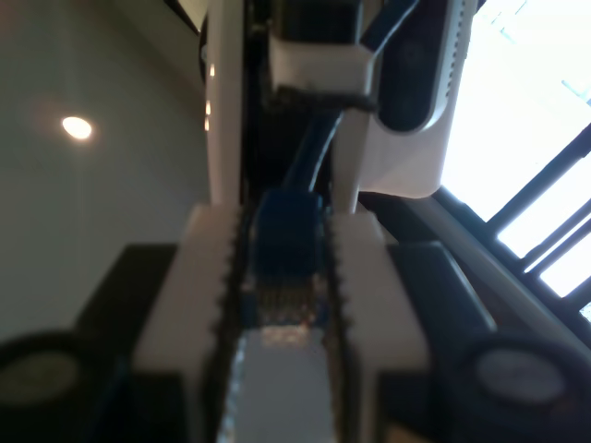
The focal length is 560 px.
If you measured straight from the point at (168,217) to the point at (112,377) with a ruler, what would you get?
276 centimeters.
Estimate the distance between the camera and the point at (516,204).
257 centimeters.
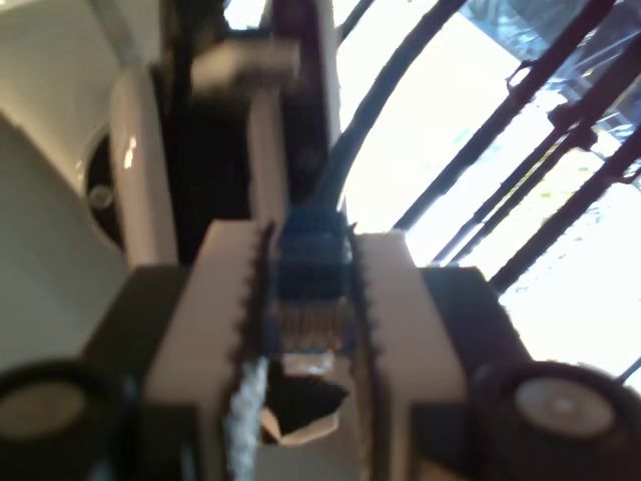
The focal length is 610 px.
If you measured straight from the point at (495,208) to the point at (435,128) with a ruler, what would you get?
43 centimeters.
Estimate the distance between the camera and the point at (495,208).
263 centimeters.
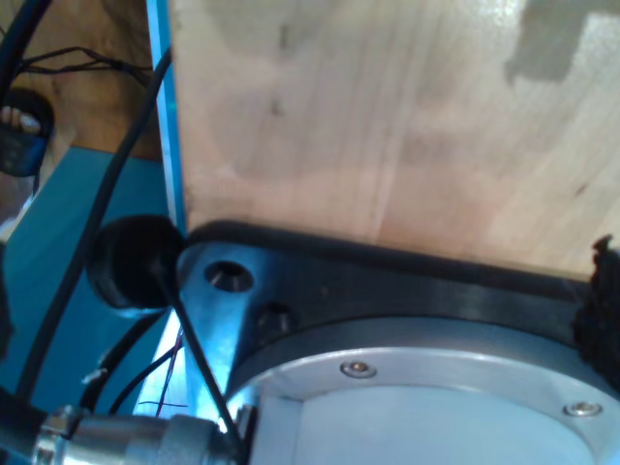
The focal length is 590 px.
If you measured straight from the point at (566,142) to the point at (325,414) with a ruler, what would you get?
8 centimeters.
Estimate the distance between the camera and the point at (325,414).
14 centimeters.
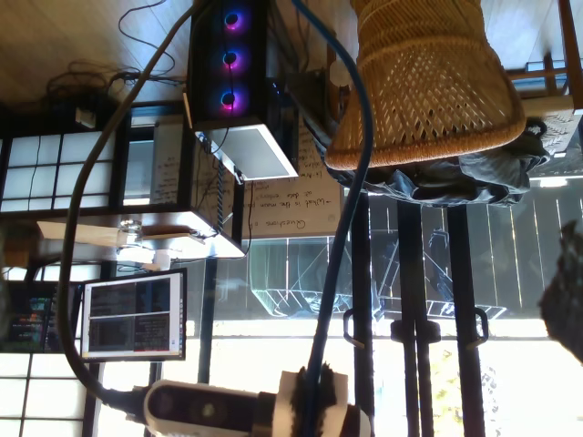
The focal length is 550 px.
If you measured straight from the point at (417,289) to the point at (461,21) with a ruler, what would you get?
138 centimeters.
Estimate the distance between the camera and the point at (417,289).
253 centimeters.
